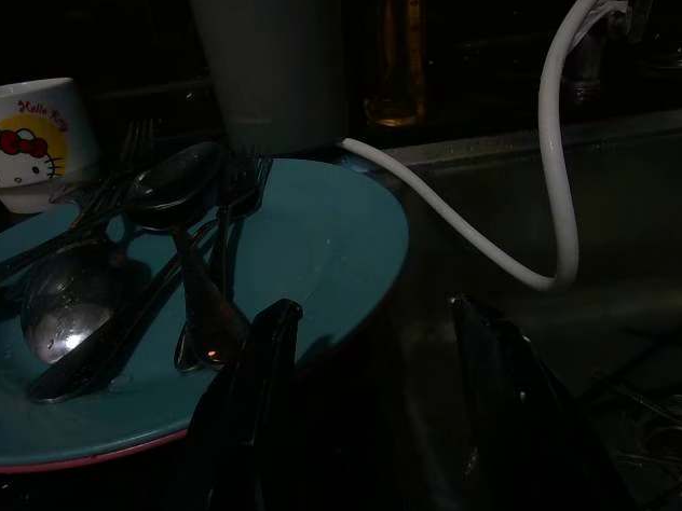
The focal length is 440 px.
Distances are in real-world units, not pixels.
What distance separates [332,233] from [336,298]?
61 mm

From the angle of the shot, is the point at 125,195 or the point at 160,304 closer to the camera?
the point at 160,304

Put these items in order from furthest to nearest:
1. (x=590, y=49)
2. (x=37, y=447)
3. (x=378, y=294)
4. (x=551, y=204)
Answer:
(x=590, y=49) > (x=551, y=204) > (x=378, y=294) > (x=37, y=447)

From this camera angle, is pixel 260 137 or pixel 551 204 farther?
pixel 260 137

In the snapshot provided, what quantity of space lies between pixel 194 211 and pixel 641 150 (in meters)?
0.398

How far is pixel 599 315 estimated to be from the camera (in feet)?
1.554

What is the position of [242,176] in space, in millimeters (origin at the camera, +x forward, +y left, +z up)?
(280, 64, 51)

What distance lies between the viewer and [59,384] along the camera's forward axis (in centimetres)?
14.7

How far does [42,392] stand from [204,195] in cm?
14.8

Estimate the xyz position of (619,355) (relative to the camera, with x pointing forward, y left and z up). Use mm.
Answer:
(448, -287, -103)

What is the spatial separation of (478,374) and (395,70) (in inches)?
14.06

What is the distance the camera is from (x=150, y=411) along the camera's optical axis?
5.00 inches

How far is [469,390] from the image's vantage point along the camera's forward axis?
0.310 feet

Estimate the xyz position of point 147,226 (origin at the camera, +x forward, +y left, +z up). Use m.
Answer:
(0.247, 0.110, 0.016)

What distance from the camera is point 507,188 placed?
0.404 metres

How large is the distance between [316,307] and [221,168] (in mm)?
151

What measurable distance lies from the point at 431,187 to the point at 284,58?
16.6cm

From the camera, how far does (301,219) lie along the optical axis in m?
0.245

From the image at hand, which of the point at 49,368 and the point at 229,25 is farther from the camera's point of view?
the point at 229,25

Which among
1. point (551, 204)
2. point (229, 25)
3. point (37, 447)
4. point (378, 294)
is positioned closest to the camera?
point (37, 447)

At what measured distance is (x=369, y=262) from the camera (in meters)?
0.183

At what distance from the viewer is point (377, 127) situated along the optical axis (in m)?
0.418

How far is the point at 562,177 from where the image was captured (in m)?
0.239
